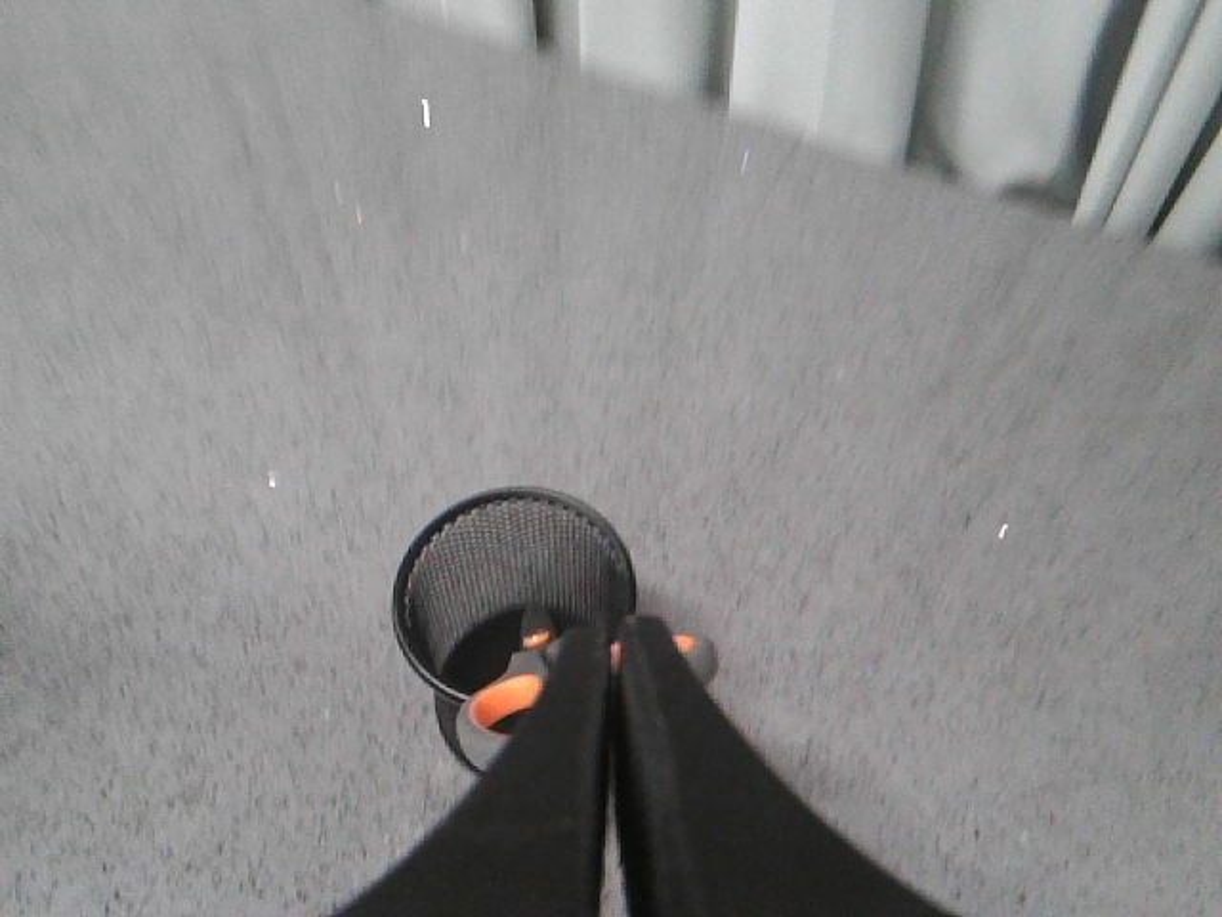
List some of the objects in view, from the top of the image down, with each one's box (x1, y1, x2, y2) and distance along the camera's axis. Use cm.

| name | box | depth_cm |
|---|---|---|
| white curtain | [391, 0, 1222, 252] | 59.8 |
| black mesh pen holder | [391, 487, 636, 766] | 38.4 |
| orange-handled scissors | [456, 608, 718, 772] | 29.8 |

